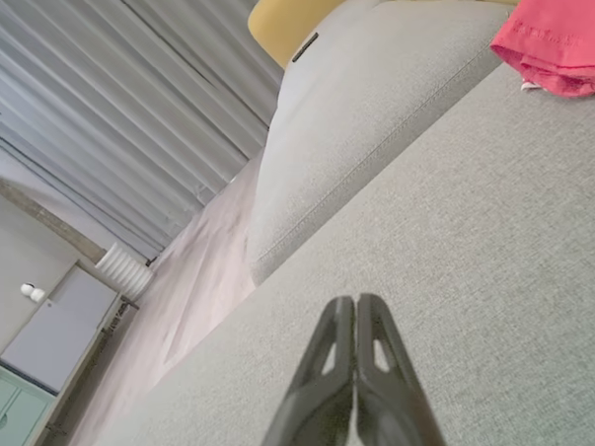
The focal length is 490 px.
depth check: the spot at (116,88) vs the spot at (48,368), which is farther
Use a full sentence.
Answer:
Ranking the spot at (116,88) and the spot at (48,368) by depth, the farther comes out as the spot at (116,88).
In terms of depth, which comes first from the camera: the spot at (88,266) or the spot at (506,288)? Use a full sentence.
Answer:
Of the spot at (88,266) and the spot at (506,288), the camera is closer to the spot at (506,288).
Is it the case that the spot at (27,356) lies farther from the camera than the spot at (277,375)? Yes or no?
Answer:
yes
Under 0.29 m from the camera, the spot at (489,298)? Yes or no?
Answer:
yes
Not the pixel distance, the real one: how far is the spot at (27,356) from the spot at (88,266)? Use a full sentence.
Answer:
The Euclidean distance from the spot at (27,356) to the spot at (88,266) measures 0.88 m.
